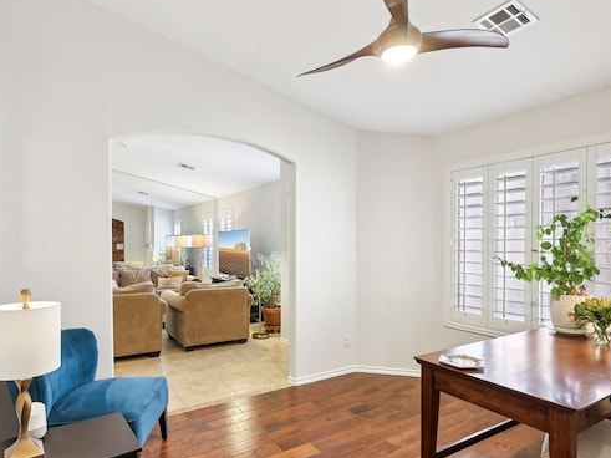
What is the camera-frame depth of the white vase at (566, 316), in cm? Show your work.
Opposite edges: (552, 329), (591, 329)
Physical size parallel to the image plane ≈ 27.2 cm
Size in pixels = 591 - 552 = 39 px
Focal length ≈ 370 px
Distance from the camera = focal length · physical size / size in pixels = 370 · 27.2 / 39 = 258.1 cm
